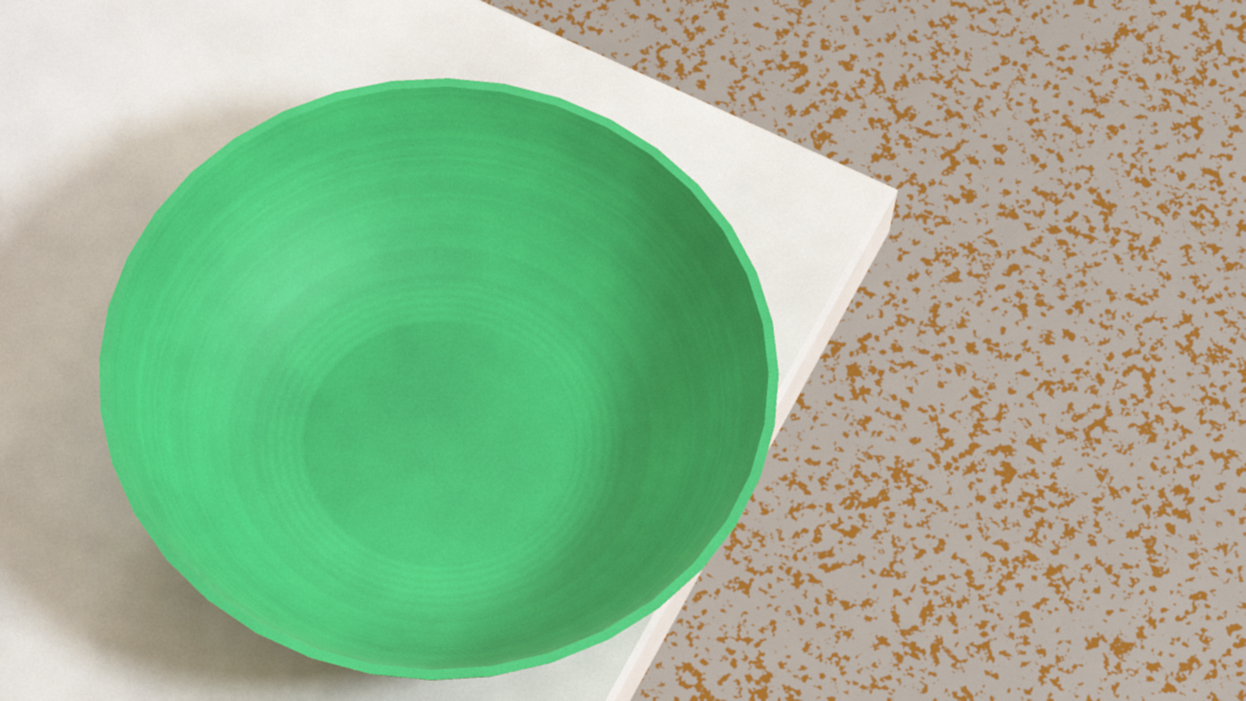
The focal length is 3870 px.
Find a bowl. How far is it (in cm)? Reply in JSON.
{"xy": [438, 379], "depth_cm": 115.6}
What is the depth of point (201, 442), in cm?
112.8
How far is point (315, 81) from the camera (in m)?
1.208
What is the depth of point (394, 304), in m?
1.166
